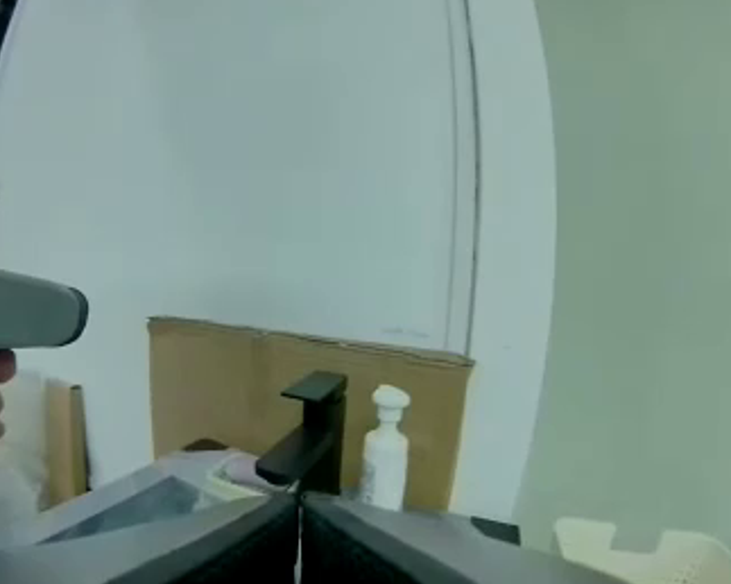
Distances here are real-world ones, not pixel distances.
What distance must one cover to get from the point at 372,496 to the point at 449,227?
1.132ft

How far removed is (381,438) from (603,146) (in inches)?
24.51

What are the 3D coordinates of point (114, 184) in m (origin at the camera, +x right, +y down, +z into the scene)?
(-0.592, -0.276, 0.672)

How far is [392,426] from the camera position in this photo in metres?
0.337

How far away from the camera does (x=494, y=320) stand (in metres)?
0.417

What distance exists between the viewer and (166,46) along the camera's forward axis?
63.4 cm

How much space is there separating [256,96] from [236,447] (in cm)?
63.0

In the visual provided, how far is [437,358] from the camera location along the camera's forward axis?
0.429 meters

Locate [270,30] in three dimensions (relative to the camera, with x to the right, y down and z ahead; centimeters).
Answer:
(-16.0, -50.1, 55.1)

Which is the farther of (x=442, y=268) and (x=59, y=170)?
(x=59, y=170)

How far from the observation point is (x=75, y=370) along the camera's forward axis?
2.370 feet

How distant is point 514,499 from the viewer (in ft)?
1.307

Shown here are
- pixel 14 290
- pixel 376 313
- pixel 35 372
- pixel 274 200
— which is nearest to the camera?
pixel 14 290

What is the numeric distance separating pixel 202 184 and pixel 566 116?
2.246ft

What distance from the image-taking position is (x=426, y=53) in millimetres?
473

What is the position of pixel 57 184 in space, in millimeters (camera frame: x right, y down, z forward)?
(-913, -355, 766)

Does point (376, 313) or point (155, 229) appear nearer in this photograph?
point (376, 313)

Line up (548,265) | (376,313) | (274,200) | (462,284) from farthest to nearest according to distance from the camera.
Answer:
(274,200)
(376,313)
(462,284)
(548,265)

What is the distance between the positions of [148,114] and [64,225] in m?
0.437

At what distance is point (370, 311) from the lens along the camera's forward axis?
0.493 meters

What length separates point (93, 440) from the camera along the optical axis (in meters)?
0.706

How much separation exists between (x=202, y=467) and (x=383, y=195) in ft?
1.575

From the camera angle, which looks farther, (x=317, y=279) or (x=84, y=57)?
(x=84, y=57)
